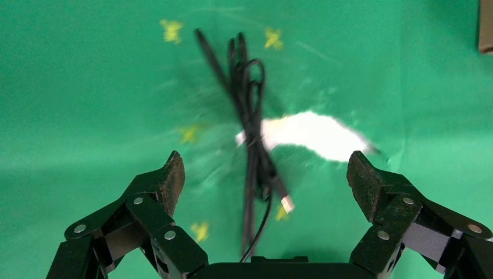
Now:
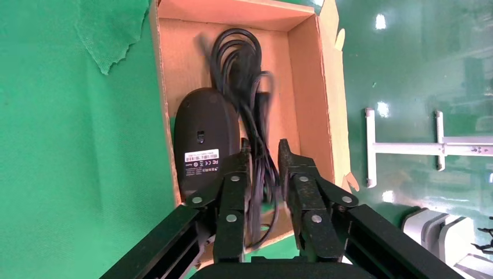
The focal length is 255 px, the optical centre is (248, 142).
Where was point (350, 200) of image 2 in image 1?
on the gripper
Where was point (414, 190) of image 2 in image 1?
out of view
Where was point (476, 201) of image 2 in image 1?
out of view
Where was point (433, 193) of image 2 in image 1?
out of view
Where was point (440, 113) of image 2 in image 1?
out of view
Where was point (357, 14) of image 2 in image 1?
out of view
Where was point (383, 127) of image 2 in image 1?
out of view
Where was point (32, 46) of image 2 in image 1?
out of view
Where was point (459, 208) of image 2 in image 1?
out of view
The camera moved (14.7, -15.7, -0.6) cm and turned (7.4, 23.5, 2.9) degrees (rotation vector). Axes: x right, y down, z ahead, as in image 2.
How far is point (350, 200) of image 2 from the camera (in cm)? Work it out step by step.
Match in image 1: it moves with the camera, so can't triangulate
Estimated depth ~ 9.7 cm
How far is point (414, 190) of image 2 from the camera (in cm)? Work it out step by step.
Match in image 1: out of view, so can't triangulate
Estimated depth ~ 156.8 cm
